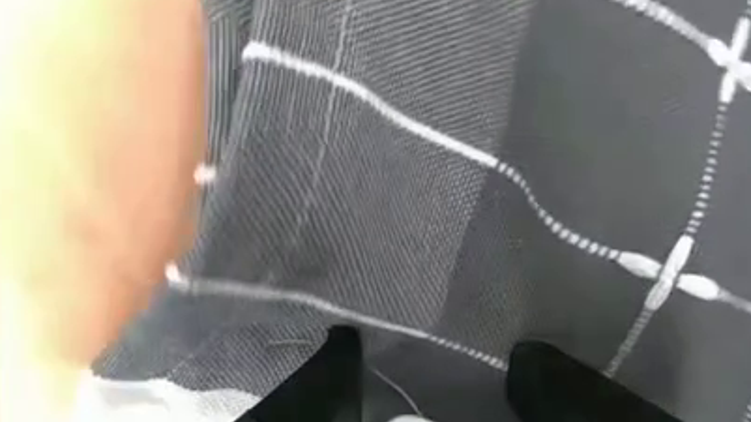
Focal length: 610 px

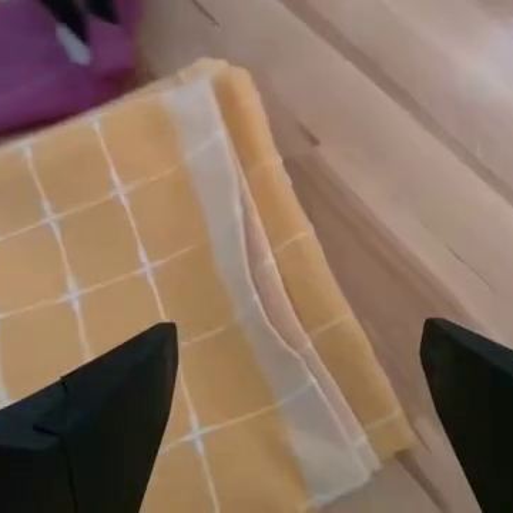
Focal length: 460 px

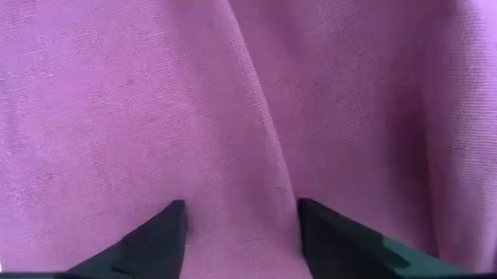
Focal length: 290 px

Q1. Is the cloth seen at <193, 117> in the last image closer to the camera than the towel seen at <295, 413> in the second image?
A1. Yes

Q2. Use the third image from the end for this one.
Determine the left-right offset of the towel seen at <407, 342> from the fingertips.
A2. Left 0.8 cm

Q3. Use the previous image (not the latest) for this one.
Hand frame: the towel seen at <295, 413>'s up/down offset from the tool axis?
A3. Down 5.7 cm

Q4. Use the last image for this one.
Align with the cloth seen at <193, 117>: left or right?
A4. Left

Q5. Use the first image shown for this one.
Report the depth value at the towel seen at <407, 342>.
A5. About 10.4 cm

